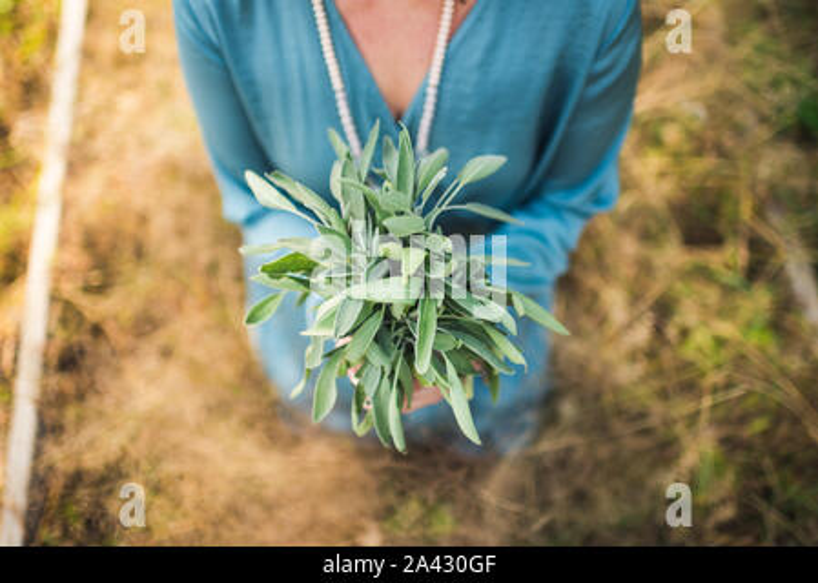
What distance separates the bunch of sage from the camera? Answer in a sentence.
The estimated depth of the bunch of sage from the camera is 636 millimeters.

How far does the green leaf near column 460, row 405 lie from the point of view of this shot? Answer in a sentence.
The estimated depth of the green leaf near column 460, row 405 from the camera is 677 millimeters.

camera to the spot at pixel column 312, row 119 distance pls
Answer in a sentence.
In this image, the depth of the spot at pixel column 312, row 119 is roughly 776 millimeters.

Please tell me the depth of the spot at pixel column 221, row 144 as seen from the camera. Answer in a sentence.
Seen from the camera, the spot at pixel column 221, row 144 lies at a depth of 826 millimeters.

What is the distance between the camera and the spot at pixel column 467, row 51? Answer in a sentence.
Along the camera's viewing axis, the spot at pixel column 467, row 51 is 741 millimeters out.

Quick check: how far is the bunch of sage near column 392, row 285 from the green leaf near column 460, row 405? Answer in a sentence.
The distance separating the bunch of sage near column 392, row 285 and the green leaf near column 460, row 405 is roughly 107 millimeters.

